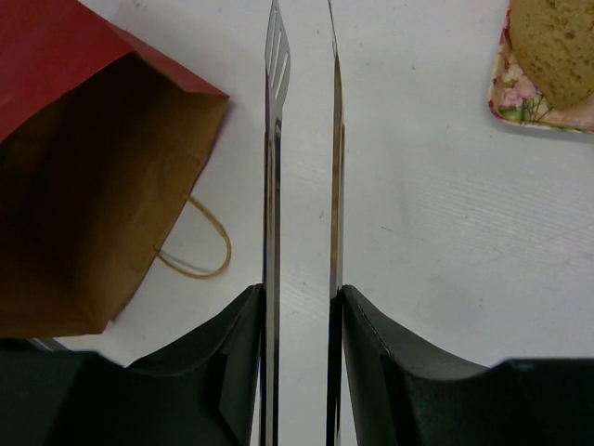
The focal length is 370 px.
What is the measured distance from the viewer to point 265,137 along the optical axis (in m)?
0.38

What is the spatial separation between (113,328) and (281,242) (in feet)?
0.82

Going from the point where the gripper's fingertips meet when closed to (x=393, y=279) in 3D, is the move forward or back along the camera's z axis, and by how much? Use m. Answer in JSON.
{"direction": "forward", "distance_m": 0.172}

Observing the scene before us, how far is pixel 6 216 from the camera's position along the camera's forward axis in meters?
0.52

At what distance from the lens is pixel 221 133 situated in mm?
402

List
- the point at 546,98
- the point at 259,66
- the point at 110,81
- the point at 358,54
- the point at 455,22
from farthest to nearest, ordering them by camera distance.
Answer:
1. the point at 110,81
2. the point at 259,66
3. the point at 358,54
4. the point at 455,22
5. the point at 546,98

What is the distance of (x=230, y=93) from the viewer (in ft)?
1.31

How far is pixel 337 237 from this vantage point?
0.34 m

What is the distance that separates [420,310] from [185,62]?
1.237 ft

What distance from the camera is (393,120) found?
33.0cm

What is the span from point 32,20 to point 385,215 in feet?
1.21

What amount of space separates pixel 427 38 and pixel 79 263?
1.541 ft

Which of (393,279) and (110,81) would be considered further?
(110,81)

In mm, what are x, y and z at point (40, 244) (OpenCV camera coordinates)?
(-360, 22, 492)

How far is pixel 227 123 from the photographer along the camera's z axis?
0.40 m

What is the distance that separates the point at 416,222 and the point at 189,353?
0.27 m

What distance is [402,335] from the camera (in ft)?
0.29

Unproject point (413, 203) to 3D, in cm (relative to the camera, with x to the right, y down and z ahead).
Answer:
(9.5, -2.2, 31.9)

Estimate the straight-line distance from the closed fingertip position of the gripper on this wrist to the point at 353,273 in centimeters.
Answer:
19.3

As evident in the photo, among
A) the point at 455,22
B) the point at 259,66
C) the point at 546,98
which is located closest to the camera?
the point at 546,98

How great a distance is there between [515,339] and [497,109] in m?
0.18

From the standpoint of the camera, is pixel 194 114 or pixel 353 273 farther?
pixel 194 114

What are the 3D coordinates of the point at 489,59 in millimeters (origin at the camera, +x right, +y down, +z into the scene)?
(155, -141, 302)

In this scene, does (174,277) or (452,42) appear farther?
(174,277)

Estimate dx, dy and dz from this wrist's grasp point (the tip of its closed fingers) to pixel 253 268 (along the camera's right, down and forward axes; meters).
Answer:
(-0.051, 0.022, 0.226)

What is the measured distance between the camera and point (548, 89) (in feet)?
0.89

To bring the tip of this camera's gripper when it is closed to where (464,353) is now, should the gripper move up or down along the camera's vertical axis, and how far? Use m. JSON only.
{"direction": "down", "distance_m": 0.084}
